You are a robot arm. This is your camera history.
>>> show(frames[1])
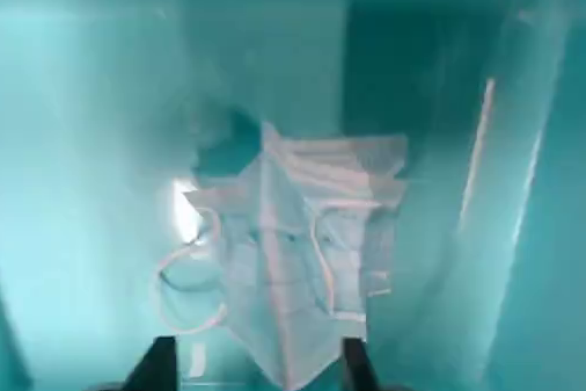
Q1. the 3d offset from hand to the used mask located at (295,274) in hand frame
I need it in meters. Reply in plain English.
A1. The move is 0.013 m right, 0.013 m up and 0.061 m forward.

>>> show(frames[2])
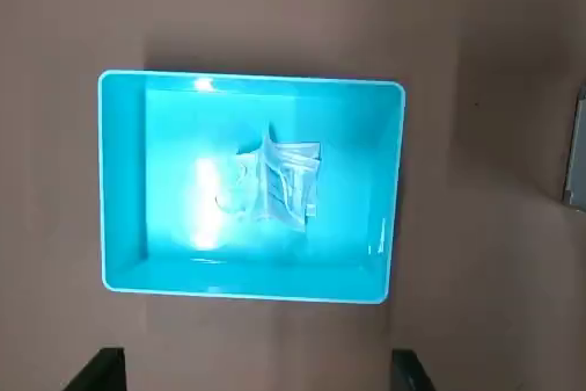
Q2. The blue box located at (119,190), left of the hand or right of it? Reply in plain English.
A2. The blue box located at (119,190)? left.

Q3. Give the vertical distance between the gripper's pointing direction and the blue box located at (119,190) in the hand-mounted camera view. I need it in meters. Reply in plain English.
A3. It's 0.027 m up.

